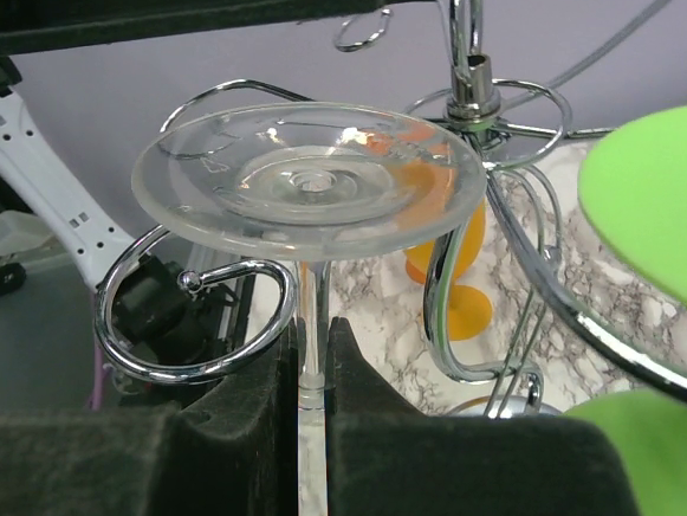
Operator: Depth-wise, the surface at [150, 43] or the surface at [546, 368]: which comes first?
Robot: surface at [546, 368]
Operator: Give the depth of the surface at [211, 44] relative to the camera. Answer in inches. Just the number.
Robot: 23.4
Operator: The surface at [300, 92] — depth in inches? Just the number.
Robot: 25.2
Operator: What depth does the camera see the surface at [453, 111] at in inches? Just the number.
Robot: 5.8
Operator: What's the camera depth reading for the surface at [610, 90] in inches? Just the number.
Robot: 25.8
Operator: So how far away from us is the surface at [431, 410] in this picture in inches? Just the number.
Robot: 16.8
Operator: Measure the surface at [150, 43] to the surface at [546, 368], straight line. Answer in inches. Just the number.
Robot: 23.6
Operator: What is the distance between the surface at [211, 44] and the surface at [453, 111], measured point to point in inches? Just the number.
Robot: 21.3
